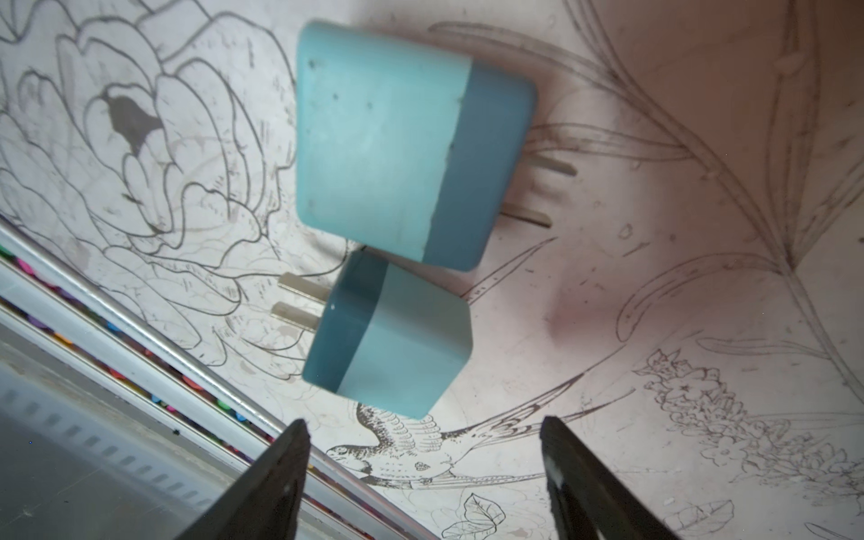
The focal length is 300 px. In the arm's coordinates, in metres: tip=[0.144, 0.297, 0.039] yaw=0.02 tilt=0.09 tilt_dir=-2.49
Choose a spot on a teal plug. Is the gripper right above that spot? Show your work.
Teal plug: at (415, 120)
Going straight down, the gripper lands at: (429, 413)
Gap right in the picture ≈ -0.003 m
Gap up in the picture ≈ 0.085 m
Picture right, in the arm's axes = (cos(yaw), sin(yaw)) = (cos(0.02), sin(0.02)) = (1.000, 0.020)
Picture up, in the arm's axes = (-sin(yaw), cos(yaw)) = (-0.020, 1.000)
Move = gap right × picture right + gap up × picture up = -0.003 × (1.000, 0.020) + 0.085 × (-0.020, 1.000) = (-0.005, 0.085) m
Goal = tip + move = (0.144, 0.297) + (-0.005, 0.085) = (0.139, 0.382) m
Distance to move = √((-0.005)² + 0.085²) = 0.085 m
Lined up (within 0.02 m)? 0.085 ≥ 0.02, so no
